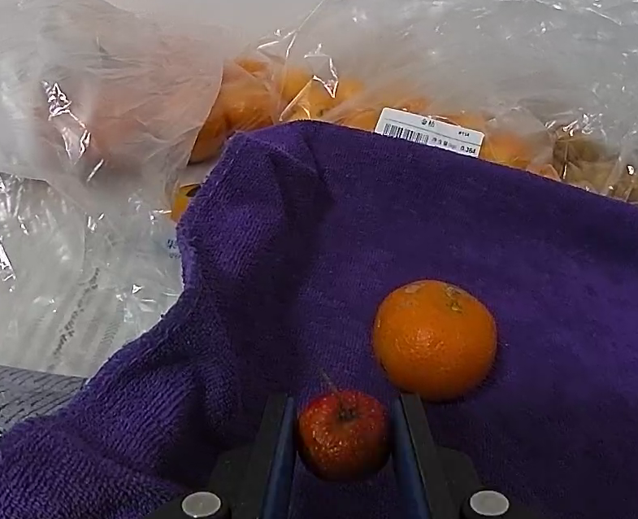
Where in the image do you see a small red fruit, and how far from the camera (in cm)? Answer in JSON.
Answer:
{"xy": [344, 437], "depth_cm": 10.1}

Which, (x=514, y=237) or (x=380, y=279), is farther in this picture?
(x=514, y=237)

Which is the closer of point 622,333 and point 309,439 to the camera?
point 309,439

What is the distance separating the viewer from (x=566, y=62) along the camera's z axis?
0.933 feet

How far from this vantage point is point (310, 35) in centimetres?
26.4

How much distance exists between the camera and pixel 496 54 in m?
0.282

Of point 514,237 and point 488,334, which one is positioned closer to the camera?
point 488,334

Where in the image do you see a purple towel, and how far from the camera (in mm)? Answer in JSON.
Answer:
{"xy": [635, 286], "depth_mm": 224}

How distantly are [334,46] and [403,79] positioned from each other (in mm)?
44

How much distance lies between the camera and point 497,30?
0.278 meters

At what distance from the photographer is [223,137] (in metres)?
0.261

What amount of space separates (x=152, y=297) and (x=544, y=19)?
0.928 ft

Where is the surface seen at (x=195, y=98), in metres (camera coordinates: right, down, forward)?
(-0.058, -0.075, 0.220)

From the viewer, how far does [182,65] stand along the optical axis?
0.800 ft

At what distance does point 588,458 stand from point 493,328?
60 mm

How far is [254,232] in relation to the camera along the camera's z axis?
0.164m

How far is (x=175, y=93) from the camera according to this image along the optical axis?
0.726 ft

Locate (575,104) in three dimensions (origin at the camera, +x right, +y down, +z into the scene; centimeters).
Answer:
(16.7, -10.4, 28.9)

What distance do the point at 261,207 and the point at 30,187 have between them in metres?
0.100
